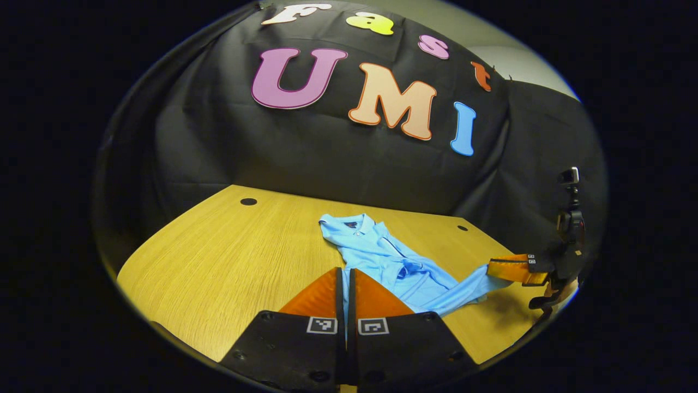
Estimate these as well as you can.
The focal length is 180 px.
Give me the range from the camera to point column 273, row 248. Answer in centimeters. Reply in plain English.
Depth: 29 cm.

I'd like to know which is nearer the camera: point column 296, row 222 or point column 423, row 83. Reply in plain English.
Point column 296, row 222 is closer.

Give me the range from the camera to the counter at column 218, row 262. Answer in centimeters. Reply in plain English.
21 cm or so.

Where in the image can you see the light blue shirt?
column 381, row 256

